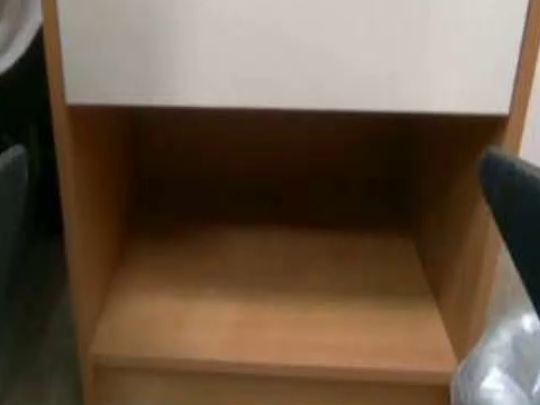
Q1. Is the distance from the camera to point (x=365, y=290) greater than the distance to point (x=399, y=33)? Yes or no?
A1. yes

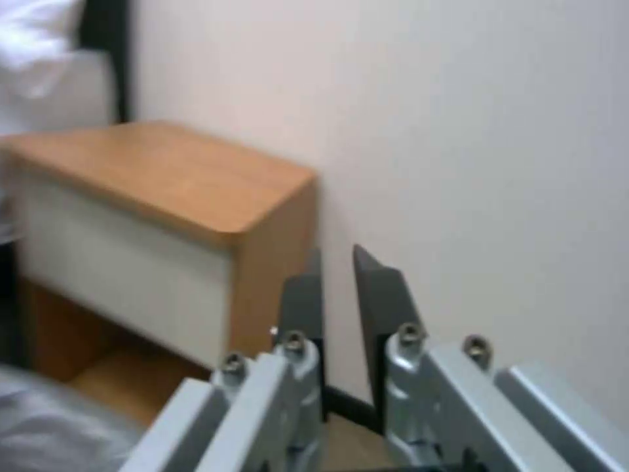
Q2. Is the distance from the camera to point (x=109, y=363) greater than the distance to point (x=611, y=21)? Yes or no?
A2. yes

